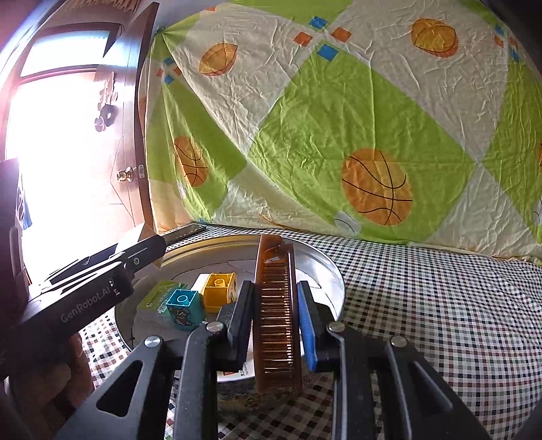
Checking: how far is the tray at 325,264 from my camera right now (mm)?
258

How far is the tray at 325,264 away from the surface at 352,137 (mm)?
274

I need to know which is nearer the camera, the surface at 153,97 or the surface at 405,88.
surface at 405,88

